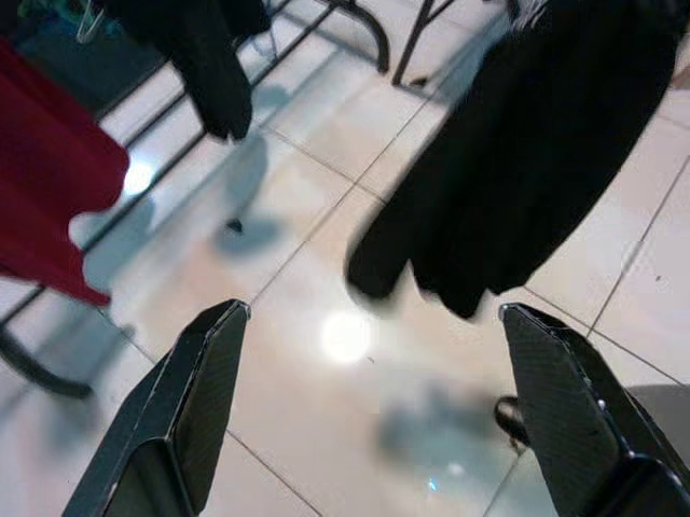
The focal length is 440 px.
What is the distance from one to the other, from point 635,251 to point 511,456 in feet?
1.565

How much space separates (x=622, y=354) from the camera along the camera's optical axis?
29.92 inches

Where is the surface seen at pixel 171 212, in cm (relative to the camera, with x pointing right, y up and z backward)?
(-37.8, 9.1, -92.5)

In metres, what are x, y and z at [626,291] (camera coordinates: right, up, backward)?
(0.523, -0.068, -0.813)

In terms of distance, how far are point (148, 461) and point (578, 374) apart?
0.073 metres

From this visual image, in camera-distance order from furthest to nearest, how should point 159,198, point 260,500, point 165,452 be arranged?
point 159,198, point 260,500, point 165,452

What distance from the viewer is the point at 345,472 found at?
0.709 m

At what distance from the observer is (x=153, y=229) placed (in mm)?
911

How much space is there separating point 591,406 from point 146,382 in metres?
0.076

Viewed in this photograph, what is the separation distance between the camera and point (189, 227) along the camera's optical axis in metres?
0.908

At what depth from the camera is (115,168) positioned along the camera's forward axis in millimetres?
717

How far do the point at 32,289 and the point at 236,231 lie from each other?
16.11 inches

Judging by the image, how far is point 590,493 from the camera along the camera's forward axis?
0.071 metres

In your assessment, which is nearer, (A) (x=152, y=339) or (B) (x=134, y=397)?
(B) (x=134, y=397)

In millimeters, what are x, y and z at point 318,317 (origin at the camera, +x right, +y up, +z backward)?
(-58, -117, -826)

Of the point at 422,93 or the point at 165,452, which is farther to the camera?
the point at 422,93

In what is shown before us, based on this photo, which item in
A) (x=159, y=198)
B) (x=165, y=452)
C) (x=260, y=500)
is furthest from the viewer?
(x=159, y=198)

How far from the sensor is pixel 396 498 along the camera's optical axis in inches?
26.95

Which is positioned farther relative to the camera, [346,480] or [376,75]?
[376,75]

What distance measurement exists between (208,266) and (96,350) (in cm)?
25.9

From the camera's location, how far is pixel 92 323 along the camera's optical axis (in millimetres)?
838

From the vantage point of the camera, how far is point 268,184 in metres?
0.941

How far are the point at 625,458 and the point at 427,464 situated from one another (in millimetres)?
715
